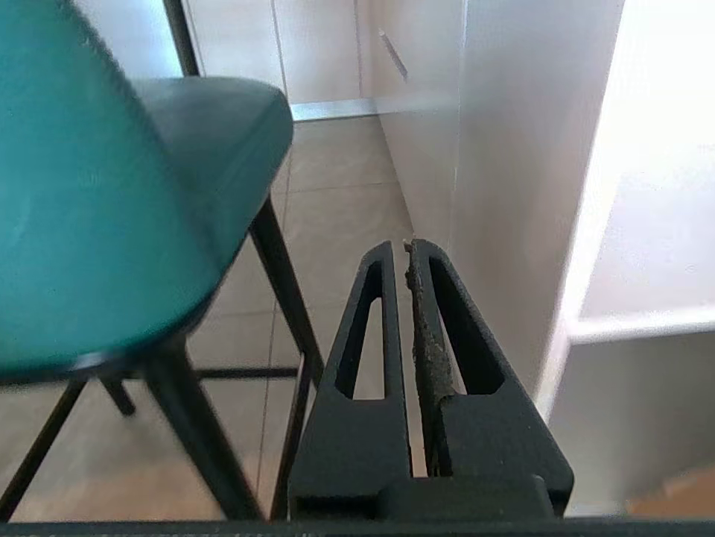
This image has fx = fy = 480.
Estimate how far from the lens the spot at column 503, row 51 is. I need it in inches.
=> 17.9in
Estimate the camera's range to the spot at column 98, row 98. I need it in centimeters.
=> 22.0cm
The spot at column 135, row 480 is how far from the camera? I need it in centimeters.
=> 82.5cm
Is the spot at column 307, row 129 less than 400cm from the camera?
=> yes
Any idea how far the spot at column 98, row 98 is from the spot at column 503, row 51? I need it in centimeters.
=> 37.1cm
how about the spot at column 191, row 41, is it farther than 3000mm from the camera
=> no
